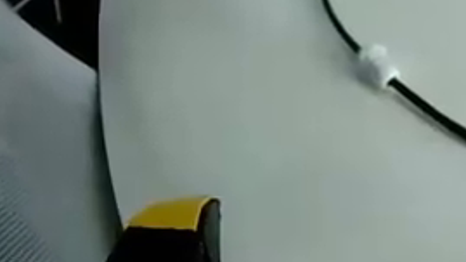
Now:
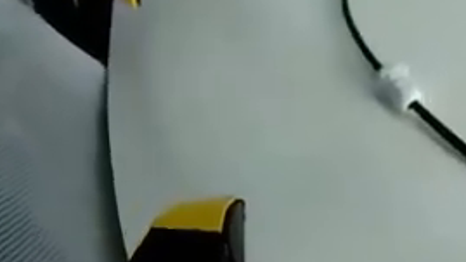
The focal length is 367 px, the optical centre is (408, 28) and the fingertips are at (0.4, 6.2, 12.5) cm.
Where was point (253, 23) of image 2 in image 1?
[237, 18]
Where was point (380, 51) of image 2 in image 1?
[359, 35]
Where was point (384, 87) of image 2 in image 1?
[364, 68]
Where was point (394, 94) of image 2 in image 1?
[373, 74]
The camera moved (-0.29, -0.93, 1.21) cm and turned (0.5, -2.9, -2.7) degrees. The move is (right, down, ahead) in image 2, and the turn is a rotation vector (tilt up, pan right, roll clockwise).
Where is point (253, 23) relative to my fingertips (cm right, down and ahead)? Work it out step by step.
Match in image 1: (237, 18)
Lens distortion: too large to triangulate
Depth by eye ~ 32.3 cm
Right of the camera ~ -14.6 cm
Down from the camera ~ -0.5 cm
Offset = (right, down, depth) - fingertips = (-14.6, -0.5, 32.3) - (0.4, 6.2, 12.5) = (-15.0, -6.7, 19.8) cm
Would the fingertips close on that exact spot? no
